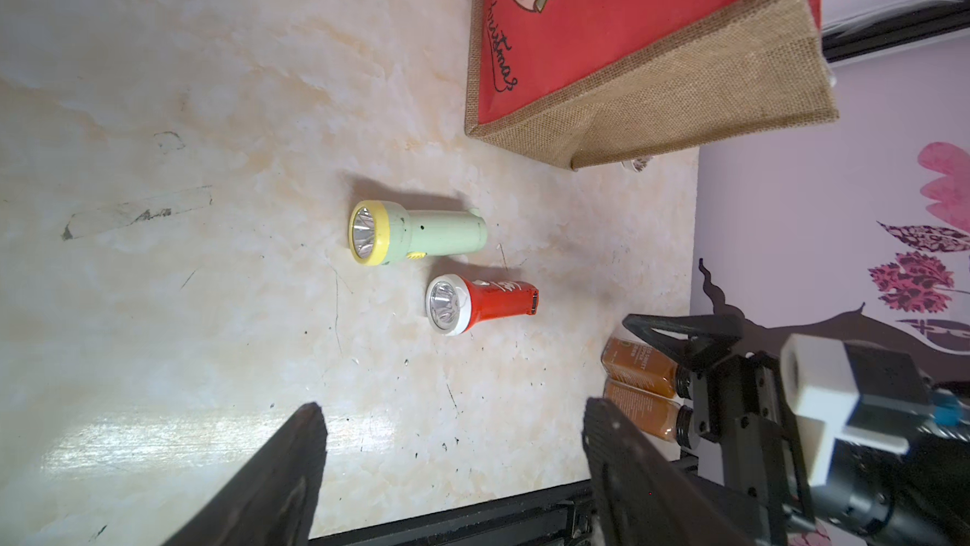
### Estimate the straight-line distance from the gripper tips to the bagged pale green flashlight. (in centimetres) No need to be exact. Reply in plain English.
Straight-line range from the fingertips to the bagged pale green flashlight: 17 cm.

